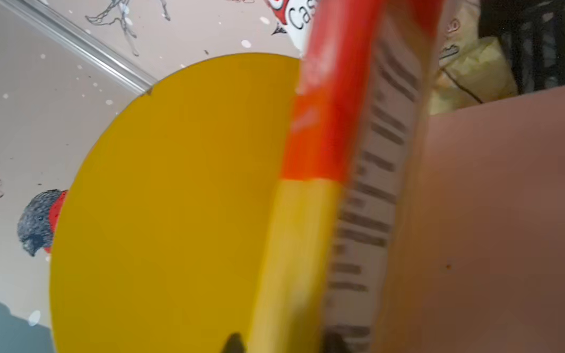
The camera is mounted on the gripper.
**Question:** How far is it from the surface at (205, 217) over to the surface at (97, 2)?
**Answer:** 0.60 m

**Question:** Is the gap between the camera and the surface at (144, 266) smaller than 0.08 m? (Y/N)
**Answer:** N

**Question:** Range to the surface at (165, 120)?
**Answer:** 0.17 m

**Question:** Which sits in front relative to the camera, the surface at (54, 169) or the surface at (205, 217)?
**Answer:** The surface at (205, 217)

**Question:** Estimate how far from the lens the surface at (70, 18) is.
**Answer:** 0.69 m

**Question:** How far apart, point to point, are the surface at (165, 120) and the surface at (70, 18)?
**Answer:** 0.69 m

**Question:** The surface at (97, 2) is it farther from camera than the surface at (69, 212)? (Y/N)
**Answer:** Y

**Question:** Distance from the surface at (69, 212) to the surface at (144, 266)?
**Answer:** 0.04 m

